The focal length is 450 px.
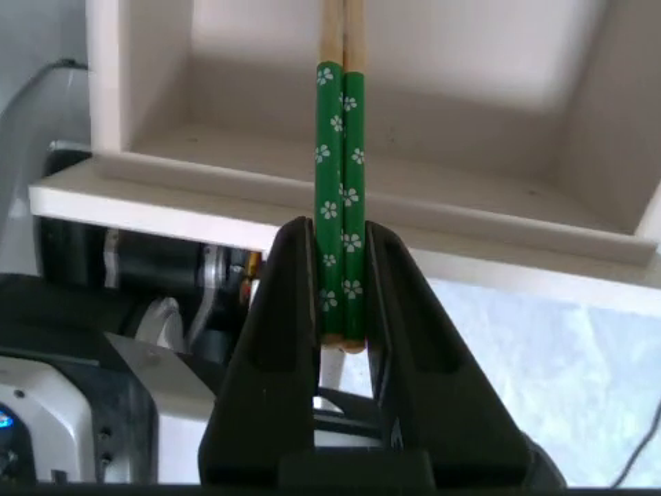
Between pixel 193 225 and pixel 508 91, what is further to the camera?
pixel 508 91

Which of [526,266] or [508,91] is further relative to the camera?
[508,91]

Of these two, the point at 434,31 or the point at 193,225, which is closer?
the point at 193,225

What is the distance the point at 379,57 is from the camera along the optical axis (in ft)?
1.280

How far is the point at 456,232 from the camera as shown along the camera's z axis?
0.970ft

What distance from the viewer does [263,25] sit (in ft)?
1.269

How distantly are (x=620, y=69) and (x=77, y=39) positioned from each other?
2.492ft

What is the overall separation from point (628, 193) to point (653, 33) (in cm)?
10.5

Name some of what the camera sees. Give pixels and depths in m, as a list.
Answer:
- pale drawer (486,255): 0.274 m

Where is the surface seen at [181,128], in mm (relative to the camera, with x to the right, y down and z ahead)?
(-130, -104, 384)

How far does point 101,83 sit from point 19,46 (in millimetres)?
633

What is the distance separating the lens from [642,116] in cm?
30.3

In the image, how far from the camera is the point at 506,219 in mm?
295

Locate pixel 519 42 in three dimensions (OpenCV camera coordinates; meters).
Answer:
(0.160, -0.175, 0.390)

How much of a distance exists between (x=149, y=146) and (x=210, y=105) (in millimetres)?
115

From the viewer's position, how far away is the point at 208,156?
1.072 feet

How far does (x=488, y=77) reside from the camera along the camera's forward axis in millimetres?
401

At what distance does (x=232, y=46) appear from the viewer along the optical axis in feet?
1.290
